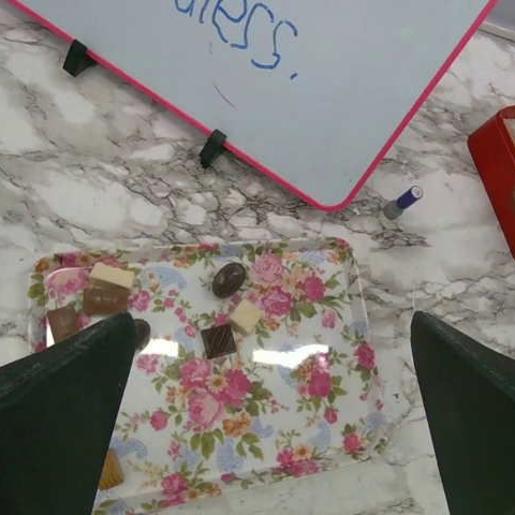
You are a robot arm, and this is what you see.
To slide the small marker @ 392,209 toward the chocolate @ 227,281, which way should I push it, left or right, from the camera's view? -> left
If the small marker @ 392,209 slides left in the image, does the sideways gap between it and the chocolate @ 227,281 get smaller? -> yes
